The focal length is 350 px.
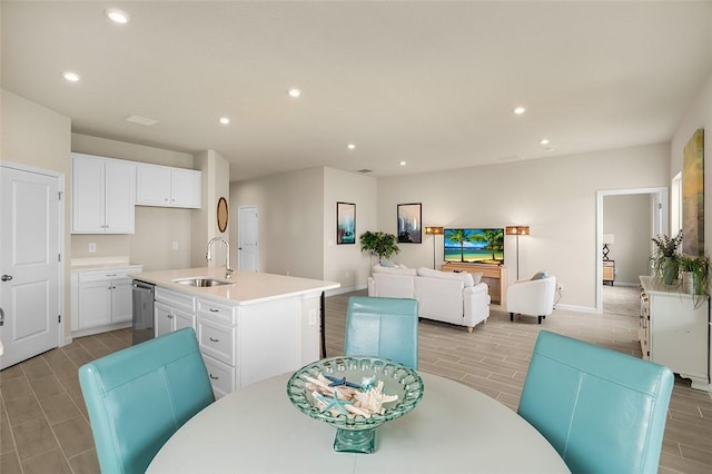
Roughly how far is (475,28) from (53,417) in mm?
4101

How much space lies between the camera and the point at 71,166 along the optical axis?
4492mm

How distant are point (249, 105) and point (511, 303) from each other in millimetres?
4536

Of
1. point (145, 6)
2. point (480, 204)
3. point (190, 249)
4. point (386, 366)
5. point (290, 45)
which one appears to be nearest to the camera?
point (386, 366)

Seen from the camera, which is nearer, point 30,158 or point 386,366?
point 386,366

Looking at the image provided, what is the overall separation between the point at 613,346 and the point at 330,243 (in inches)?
198

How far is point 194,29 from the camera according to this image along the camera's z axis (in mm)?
2412

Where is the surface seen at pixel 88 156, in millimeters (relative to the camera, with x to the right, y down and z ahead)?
(-3501, -1055, 4645)

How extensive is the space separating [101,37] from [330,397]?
2.93 m

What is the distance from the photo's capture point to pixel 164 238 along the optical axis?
5762 millimetres

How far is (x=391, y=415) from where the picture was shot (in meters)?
0.96

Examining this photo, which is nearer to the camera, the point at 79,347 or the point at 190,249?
the point at 79,347

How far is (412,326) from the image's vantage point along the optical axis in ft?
6.32

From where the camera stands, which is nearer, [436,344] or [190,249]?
[436,344]

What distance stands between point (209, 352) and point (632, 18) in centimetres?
374

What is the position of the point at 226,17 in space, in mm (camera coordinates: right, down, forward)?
(-833, -1412, 2281)

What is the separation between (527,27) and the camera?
238 centimetres

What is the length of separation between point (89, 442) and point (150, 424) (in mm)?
1689

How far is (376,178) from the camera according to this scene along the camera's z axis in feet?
29.2

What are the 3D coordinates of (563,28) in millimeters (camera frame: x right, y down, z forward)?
(1395, -1403, 2387)

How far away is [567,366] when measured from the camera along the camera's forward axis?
1.25 meters

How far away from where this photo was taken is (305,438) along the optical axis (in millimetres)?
1057

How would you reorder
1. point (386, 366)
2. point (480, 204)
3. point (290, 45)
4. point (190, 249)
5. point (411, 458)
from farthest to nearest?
point (480, 204)
point (190, 249)
point (290, 45)
point (386, 366)
point (411, 458)
